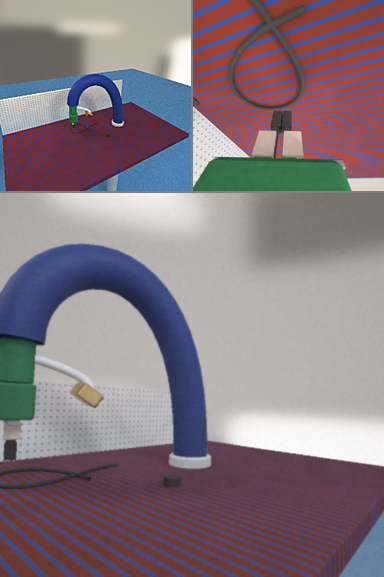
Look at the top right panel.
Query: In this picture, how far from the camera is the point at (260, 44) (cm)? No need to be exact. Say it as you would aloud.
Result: eleven centimetres
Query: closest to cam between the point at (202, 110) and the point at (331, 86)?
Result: the point at (331, 86)
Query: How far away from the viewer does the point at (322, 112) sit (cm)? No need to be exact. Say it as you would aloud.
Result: seventeen centimetres
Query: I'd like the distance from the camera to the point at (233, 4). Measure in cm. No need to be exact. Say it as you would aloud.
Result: nine centimetres
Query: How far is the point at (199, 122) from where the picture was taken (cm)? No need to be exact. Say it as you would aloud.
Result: thirty-three centimetres
